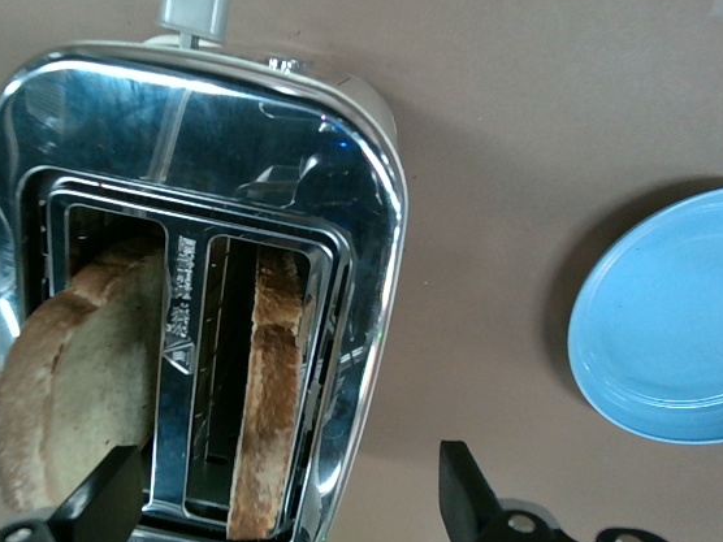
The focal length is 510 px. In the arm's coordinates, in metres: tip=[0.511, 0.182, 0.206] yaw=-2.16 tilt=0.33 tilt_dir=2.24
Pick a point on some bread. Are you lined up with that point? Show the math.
Bread: at (273, 382)
Going straight down, the gripper lands at: (295, 447)
Offset right in the picture ≈ -0.006 m
Offset up in the picture ≈ 0.024 m
Picture right, in the arm's axes = (cos(yaw), sin(yaw)) = (cos(-2.16), sin(-2.16)) = (-0.556, -0.831)
Picture up, in the arm's axes = (-sin(yaw), cos(yaw)) = (0.831, -0.556)
Move = offset right · picture right + offset up · picture up = -0.006 · (-0.556, -0.831) + 0.024 · (0.831, -0.556) = (0.023, -0.008) m
Target = tip + move = (0.511, 0.182) + (0.023, -0.008) = (0.534, 0.174) m
Distance to move = √(0.023² + (-0.008)²) = 0.024 m
Lined up (within 0.02 m)? 0.024 ≥ 0.02, so no
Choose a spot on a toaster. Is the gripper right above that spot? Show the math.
Toaster: at (210, 147)
Going straight down, the gripper lands at: (295, 447)
Offset right in the picture ≈ -0.029 m
Offset up in the picture ≈ 0.094 m
Picture right, in the arm's axes = (cos(yaw), sin(yaw)) = (cos(-2.16), sin(-2.16)) = (-0.556, -0.831)
Picture up, in the arm's axes = (-sin(yaw), cos(yaw)) = (0.831, -0.556)
Move = offset right · picture right + offset up · picture up = -0.029 · (-0.556, -0.831) + 0.094 · (0.831, -0.556) = (0.094, -0.028) m
Target = tip + move = (0.511, 0.182) + (0.094, -0.028) = (0.605, 0.154) m
Distance to move = √(0.094² + (-0.028)²) = 0.098 m
Lined up (within 0.02 m)? 0.098 ≥ 0.02, so no
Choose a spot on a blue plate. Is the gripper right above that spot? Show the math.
Blue plate: at (654, 311)
Going straight down, the gripper lands at: (295, 447)
Offset right in the picture ≈ 0.223 m
Offset up in the picture ≈ -0.051 m (measured in the arm's xy plane; from this camera angle, the point appears above the landing spot)
Picture right, in the arm's axes = (cos(yaw), sin(yaw)) = (cos(-2.16), sin(-2.16)) = (-0.556, -0.831)
Picture up, in the arm's axes = (-sin(yaw), cos(yaw)) = (0.831, -0.556)
Move = offset right · picture right + offset up · picture up = 0.223 · (-0.556, -0.831) + (-0.051) · (0.831, -0.556) = (-0.166, -0.157) m
Target = tip + move = (0.511, 0.182) + (-0.166, -0.157) = (0.345, 0.025) m
Distance to move = √((-0.166)² + (-0.157)²) = 0.228 m
Lined up (within 0.02 m)? 0.228 ≥ 0.02, so no
